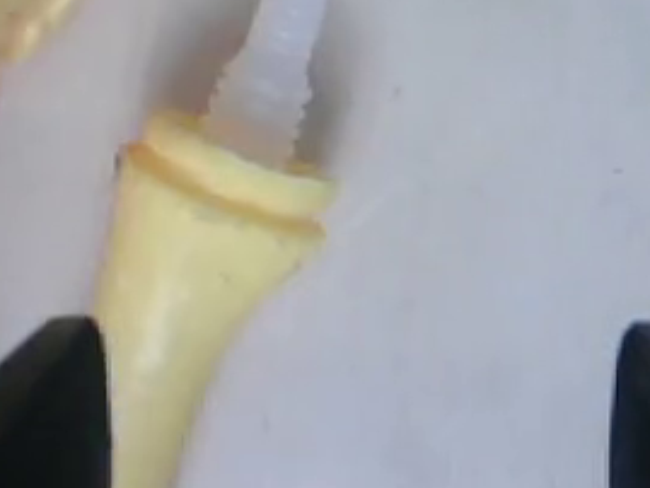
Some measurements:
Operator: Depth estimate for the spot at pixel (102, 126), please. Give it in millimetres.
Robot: 246 millimetres
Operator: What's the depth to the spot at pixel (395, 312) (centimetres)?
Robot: 25.0 centimetres
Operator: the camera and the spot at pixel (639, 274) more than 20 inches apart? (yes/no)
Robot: No
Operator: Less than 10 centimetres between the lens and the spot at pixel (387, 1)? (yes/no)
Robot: No
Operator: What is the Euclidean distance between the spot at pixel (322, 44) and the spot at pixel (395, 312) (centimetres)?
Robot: 5.7 centimetres
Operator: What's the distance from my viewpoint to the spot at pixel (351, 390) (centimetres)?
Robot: 25.2 centimetres
